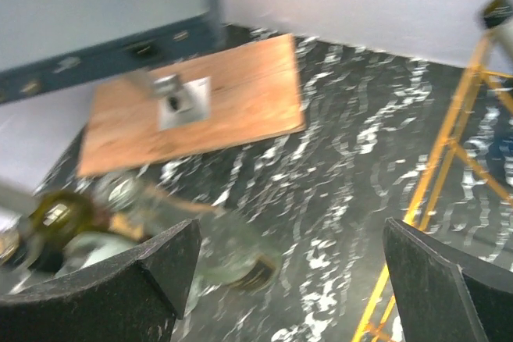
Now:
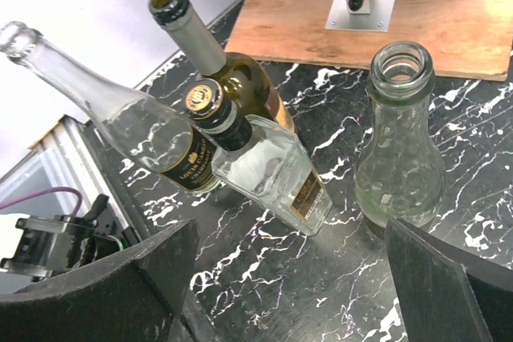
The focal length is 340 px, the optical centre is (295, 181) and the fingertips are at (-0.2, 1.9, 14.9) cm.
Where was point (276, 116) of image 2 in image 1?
[110, 226]
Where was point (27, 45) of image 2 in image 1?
out of view
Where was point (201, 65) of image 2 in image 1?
[18, 210]
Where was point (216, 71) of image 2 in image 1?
[36, 210]
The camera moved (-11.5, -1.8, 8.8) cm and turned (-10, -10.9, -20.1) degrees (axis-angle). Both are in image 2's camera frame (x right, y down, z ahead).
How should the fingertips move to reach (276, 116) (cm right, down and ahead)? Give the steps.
In image 1: (110, 226)
Lens distortion: small
With the camera's turn undone = (110, 226) rotated by (10, 10.9, 20.1) degrees = (191, 115)
Disparity in x = 191 − 276 = -85 px
Pixels from centre = 191 − 295 = -104 px
Depth = (focal length × move right − pixels from centre × move ahead) ÷ disparity = (340 × (-11.5) − (-104) × 8.8) ÷ (-85) = (-3910 − (-915.2)) ÷ (-85) = -2994.8 ÷ (-85) = 35.2 cm
Right of the camera = (x − centre x) × depth ÷ focal length = (276 − 295) × 35.2 ÷ 340 = -2.0 cm
Down from the camera = (y − centre y) × depth ÷ focal length = (116 − 181) × 35.2 ÷ 340 = -6.7 cm
From the fingertips = (right, down, depth) − fingertips = (-2.0, -6.7, 35.2) − (-0.2, 1.9, 14.9) = (-1.8, -8.6, 20.3) cm
If I closed now, would that point be between the fingertips? no
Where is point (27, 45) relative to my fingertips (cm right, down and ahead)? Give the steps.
In image 1: out of view, so can't triangulate
Depth ≈ 26.3 cm
Right of the camera ≈ -21.1 cm
Down from the camera ≈ -10.7 cm
From the fingertips = (right, down, depth) − fingertips = (-21.1, -10.7, 26.3) − (-0.2, 1.9, 14.9) = (-20.9, -12.6, 11.4) cm
If I closed now, would that point be between the fingertips? no
